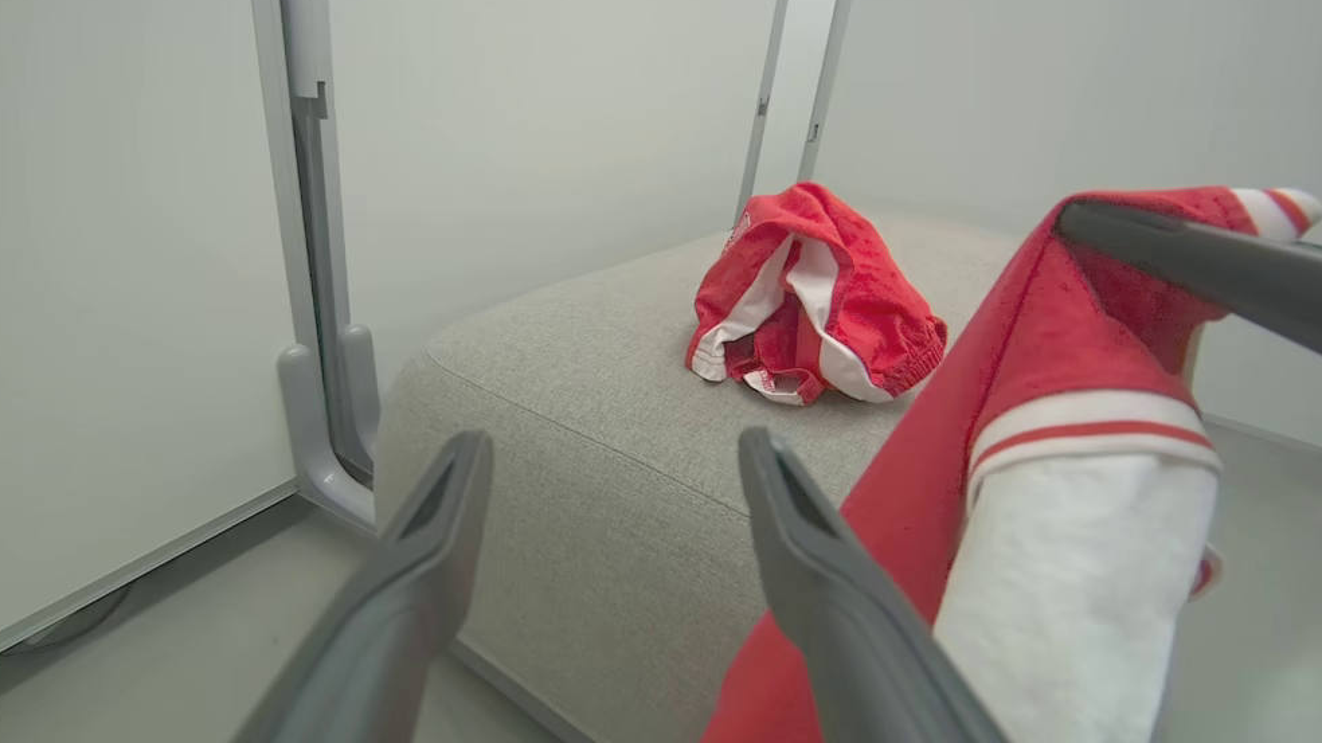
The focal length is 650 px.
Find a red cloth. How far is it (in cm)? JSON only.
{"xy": [812, 311], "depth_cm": 39.1}
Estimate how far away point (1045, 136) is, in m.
1.120
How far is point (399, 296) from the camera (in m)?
0.799
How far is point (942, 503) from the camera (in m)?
0.198
